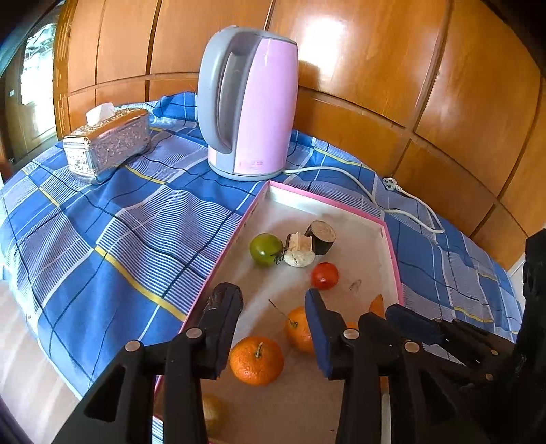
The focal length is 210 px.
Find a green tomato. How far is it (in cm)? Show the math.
Location: (266, 249)
Opposite edges: (260, 265), (270, 233)
Span in the image = √((270 - 260)² + (265 - 233)²) = 34 px
Actual span ≈ 3.3 cm
Depth = focal length · actual span / span in the image = 210 · 3.3 / 34 = 20.4 cm
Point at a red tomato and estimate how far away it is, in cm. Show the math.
Location: (324, 276)
Opposite edges: (310, 276), (339, 276)
Span in the image = 339 - 310 = 29 px
Actual span ≈ 2.9 cm
Depth = focal length · actual span / span in the image = 210 · 2.9 / 29 = 21.0 cm
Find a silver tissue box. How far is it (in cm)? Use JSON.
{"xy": [107, 143], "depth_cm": 25.0}
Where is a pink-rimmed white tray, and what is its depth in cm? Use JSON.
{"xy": [364, 245], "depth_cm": 27.3}
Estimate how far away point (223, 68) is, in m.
0.171
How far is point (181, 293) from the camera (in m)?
0.173
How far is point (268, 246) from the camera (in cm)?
20.1
